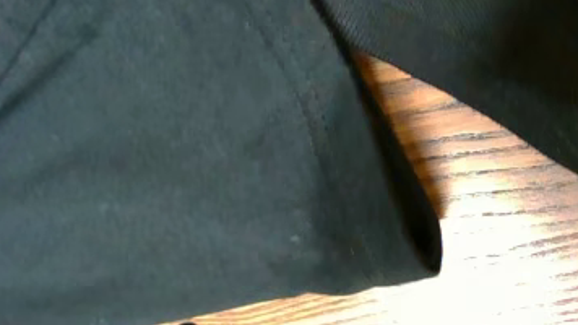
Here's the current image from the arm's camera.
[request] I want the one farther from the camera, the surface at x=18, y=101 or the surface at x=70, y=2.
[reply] The surface at x=18, y=101.
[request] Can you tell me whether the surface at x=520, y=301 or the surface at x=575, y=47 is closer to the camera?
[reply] The surface at x=575, y=47.
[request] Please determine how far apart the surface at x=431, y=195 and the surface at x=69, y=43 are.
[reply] 0.12 meters.
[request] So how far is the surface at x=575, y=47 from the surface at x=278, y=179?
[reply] 0.09 meters.
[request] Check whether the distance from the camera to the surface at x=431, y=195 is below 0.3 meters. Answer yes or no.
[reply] Yes.
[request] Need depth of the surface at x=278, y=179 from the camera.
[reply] 0.16 meters.
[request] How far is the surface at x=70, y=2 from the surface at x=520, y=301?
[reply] 0.16 meters.
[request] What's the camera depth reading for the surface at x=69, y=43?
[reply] 0.17 meters.
